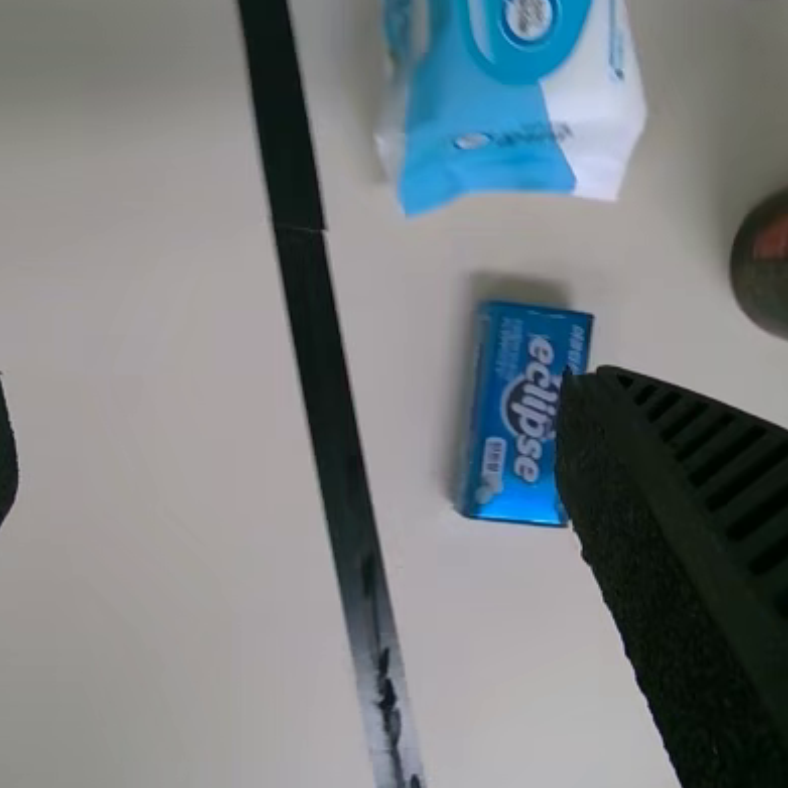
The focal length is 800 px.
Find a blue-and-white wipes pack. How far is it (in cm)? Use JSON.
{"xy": [512, 95], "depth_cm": 24.4}
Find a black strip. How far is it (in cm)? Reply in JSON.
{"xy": [387, 700], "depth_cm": 29.6}
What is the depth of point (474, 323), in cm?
29.7
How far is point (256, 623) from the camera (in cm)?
29.0
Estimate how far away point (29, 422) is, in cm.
27.9
